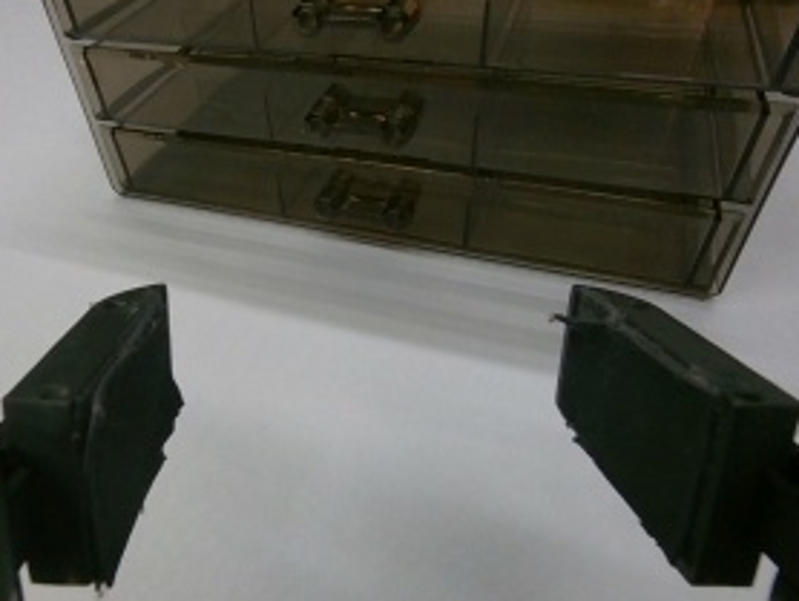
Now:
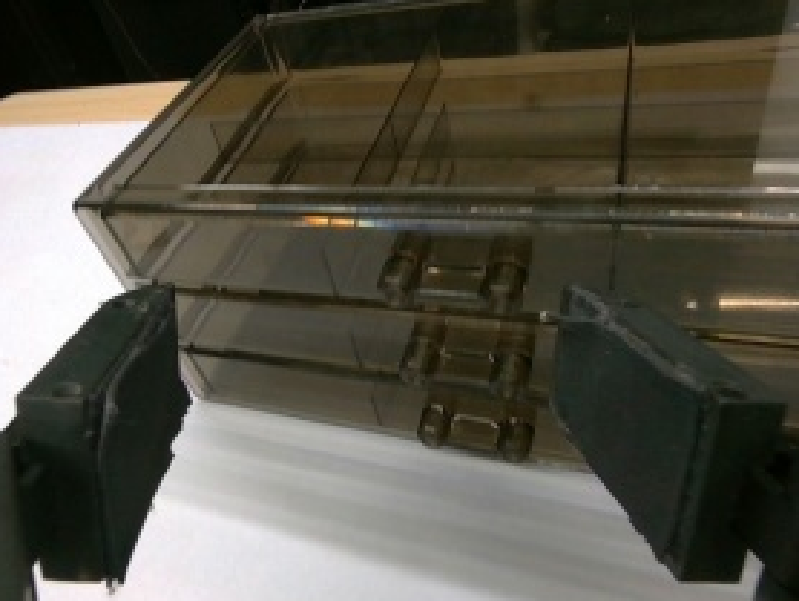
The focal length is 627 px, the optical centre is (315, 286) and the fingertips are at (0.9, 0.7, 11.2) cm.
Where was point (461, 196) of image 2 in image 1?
out of view
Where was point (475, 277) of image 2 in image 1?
[376, 14]
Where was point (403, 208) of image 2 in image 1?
out of view
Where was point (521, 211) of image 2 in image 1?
out of view
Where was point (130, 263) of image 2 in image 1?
[72, 22]
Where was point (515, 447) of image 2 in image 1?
[397, 212]
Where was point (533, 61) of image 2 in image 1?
out of view
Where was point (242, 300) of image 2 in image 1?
[169, 59]
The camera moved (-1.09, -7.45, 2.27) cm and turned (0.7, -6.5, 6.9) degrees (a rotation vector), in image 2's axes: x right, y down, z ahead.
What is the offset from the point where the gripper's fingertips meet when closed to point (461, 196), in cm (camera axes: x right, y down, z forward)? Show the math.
Match in image 1: out of view, so can't triangulate
Estimated depth ≈ 14.4 cm
Right of the camera = (x − centre x) × depth ÷ focal length = (461 − 315) × 14.4 ÷ 627 = 3.4 cm
Down from the camera = (y − centre y) × depth ÷ focal length = (196 − 286) × 14.4 ÷ 627 = -2.1 cm
Offset = (right, down, depth) − fingertips = (3.4, -2.1, 14.4) − (0.9, 0.7, 11.2) = (2.5, -2.8, 3.2) cm
Between the fingers? no
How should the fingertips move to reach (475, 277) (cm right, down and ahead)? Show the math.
Match in image 1: (376, 14)
Lens distortion: small
Without the rotation = (376, 14) rotated by (-0.7, 6.5, -6.9) degrees = (415, 9)
Disparity in y = 9 − 277 = -268 px
Pixels from centre = 9 − 286 = -277 px
Depth = (focal length × move down − pixels from centre × move ahead) ÷ disparity = (627 × (-7.45) − (-277) × 2.27) ÷ (-268) = (-4671.15 − (-628.79)) ÷ (-268) = -4042.36 ÷ (-268) = 15.1 cm
Right of the camera = (x − centre x) × depth ÷ focal length = (475 − 315) × 15.1 ÷ 627 = 3.9 cm
Down from the camera = (y − centre y) × depth ÷ focal length = (277 − 286) × 15.1 ÷ 627 = -0.2 cm
Offset = (right, down, depth) − fingertips = (3.9, -0.2, 15.1) − (0.9, 0.7, 11.2) = (3.0, -0.9, 3.9) cm
Between the fingers? no
